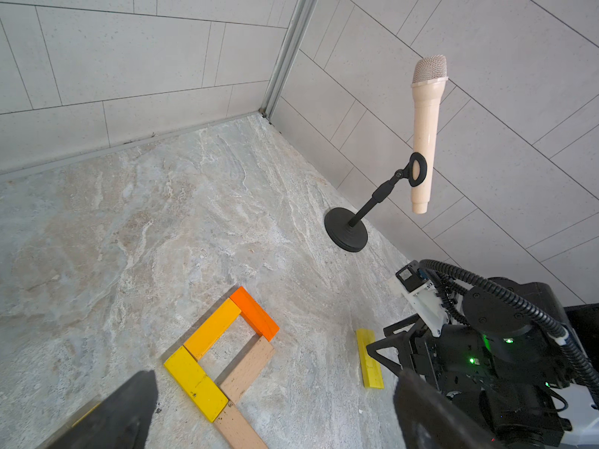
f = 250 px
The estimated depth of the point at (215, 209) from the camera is 0.470 meters.
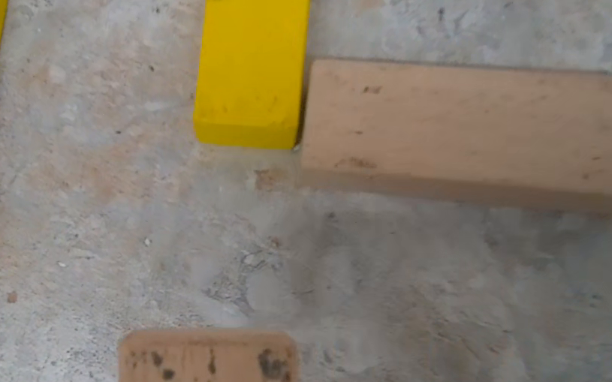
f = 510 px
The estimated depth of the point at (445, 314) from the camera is 0.155 meters.
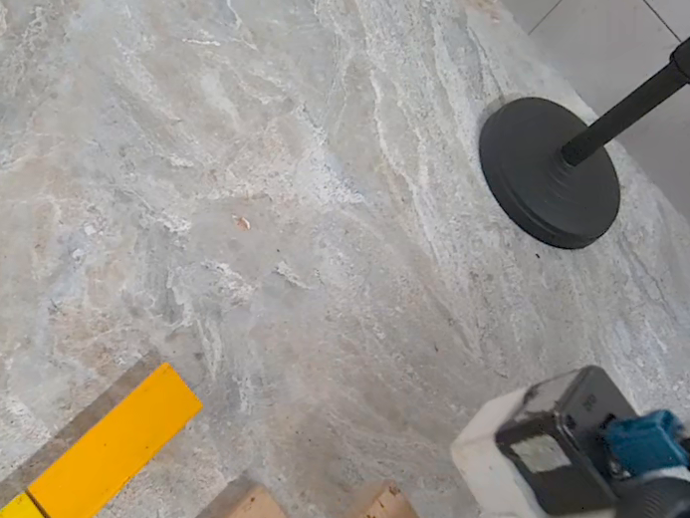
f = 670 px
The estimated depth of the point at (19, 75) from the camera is 0.360 meters.
